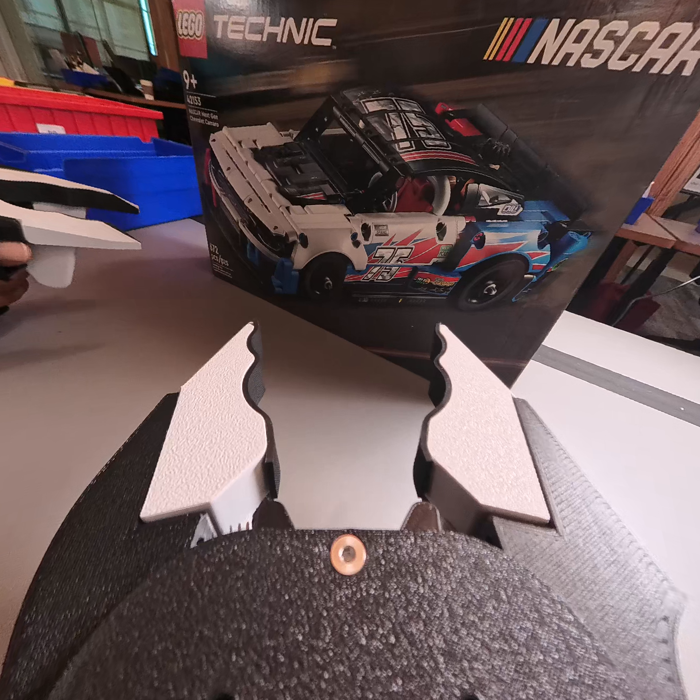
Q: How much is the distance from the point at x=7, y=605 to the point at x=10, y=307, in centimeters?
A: 28.9cm
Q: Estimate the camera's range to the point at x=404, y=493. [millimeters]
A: 197mm
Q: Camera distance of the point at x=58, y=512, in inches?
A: 6.4in
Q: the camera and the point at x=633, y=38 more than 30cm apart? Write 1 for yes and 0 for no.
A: 0
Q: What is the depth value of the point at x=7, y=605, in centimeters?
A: 13.1cm
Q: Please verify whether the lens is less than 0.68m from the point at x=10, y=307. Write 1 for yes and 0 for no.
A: 1
